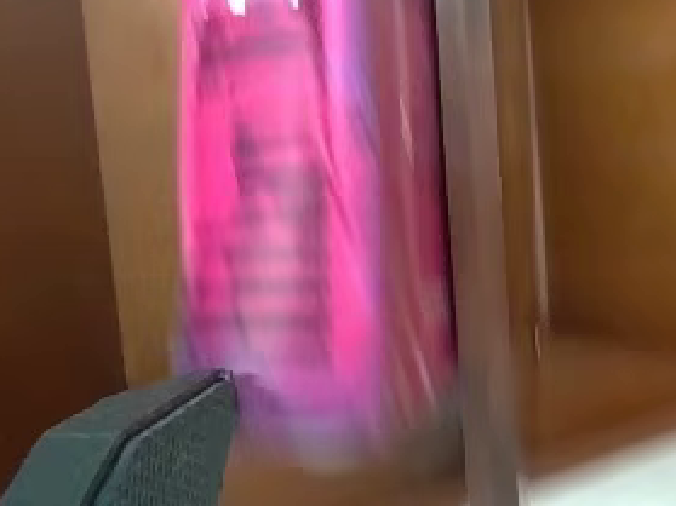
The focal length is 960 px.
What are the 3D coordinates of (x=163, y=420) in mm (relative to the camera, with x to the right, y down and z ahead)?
(-16, 15, 87)

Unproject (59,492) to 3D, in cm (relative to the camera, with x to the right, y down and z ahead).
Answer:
(-2.1, 1.8, 7.4)

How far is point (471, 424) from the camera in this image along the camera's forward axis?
0.156 meters

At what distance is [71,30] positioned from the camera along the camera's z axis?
297 mm

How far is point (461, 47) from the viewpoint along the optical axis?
0.486 feet

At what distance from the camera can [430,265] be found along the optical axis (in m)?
0.147

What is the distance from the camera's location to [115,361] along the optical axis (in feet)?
1.015

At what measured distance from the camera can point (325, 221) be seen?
139 millimetres

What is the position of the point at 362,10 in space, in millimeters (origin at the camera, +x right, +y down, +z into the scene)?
(4, -35, 140)

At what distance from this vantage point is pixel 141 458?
8.0 centimetres

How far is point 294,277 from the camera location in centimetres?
14.0

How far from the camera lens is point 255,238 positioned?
0.473 ft
